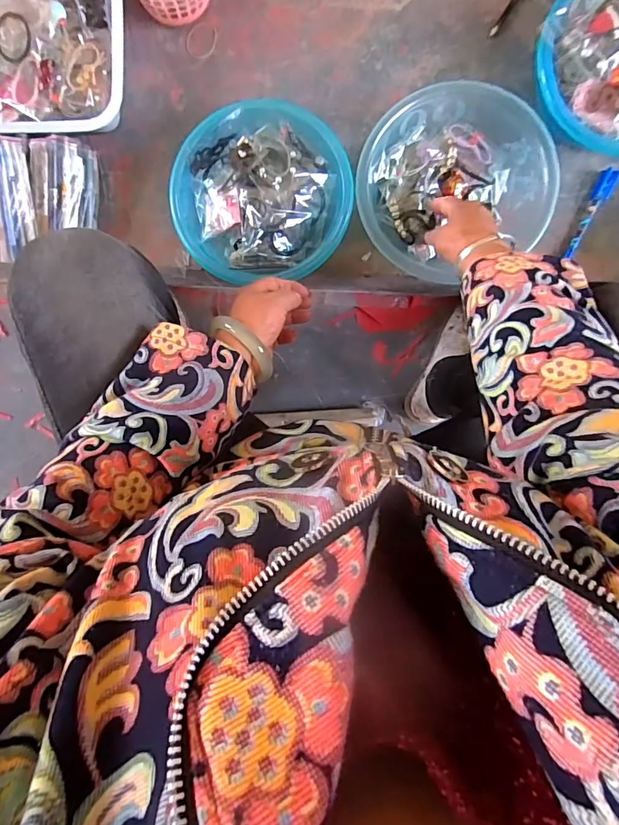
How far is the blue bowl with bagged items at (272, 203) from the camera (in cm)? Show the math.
Opposite edges: (249, 99), (249, 283)
Real size: about 24.3 cm
Apparent size = 283 - 99 = 184 px
Focal length: about 450 px
Depth = focal length * real size / apparent size = 450 * 24.3 / 184 = 59.4 cm
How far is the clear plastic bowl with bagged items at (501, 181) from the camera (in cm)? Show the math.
Opposite edges: (455, 81), (455, 286)
Real size: about 26.7 cm
Apparent size = 286 - 81 = 205 px
Depth = focal length * real size / apparent size = 450 * 26.7 / 205 = 58.6 cm
